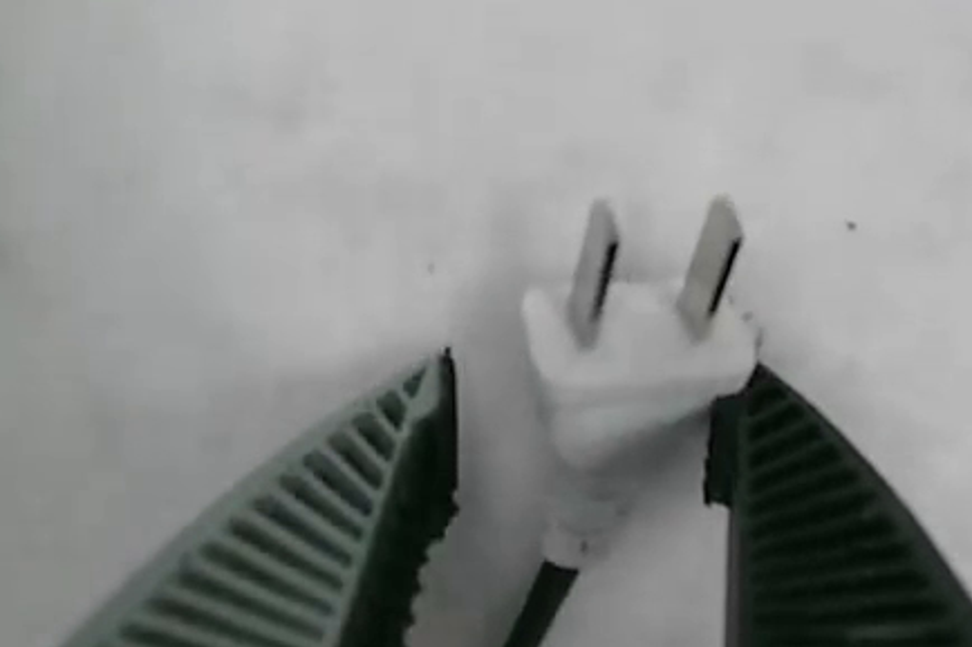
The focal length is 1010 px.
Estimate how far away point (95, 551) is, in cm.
15.2
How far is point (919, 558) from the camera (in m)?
0.08
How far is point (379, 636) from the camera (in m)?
0.10
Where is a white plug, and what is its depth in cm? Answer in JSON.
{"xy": [632, 359], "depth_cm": 11.0}
